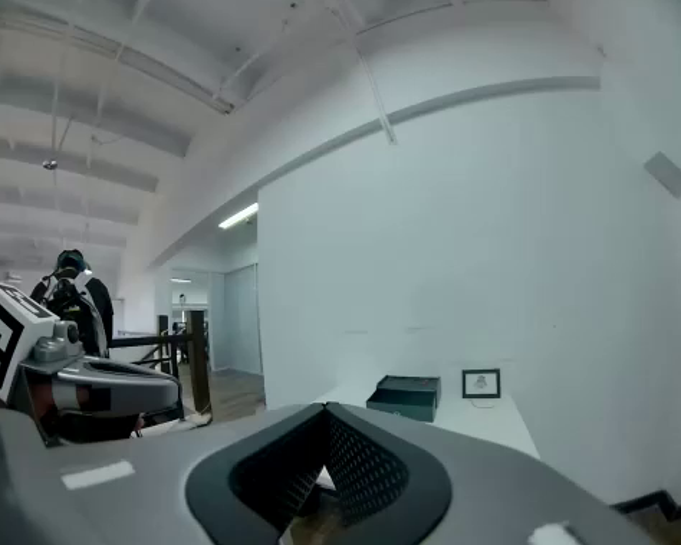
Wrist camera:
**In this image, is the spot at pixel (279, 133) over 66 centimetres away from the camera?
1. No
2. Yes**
2

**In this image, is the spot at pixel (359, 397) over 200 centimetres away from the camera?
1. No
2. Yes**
1

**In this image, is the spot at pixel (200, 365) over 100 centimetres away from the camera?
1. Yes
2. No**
1

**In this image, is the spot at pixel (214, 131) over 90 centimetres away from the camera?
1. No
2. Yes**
2

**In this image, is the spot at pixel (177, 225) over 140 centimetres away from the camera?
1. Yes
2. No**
1

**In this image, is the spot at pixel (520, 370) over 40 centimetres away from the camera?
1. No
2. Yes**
2

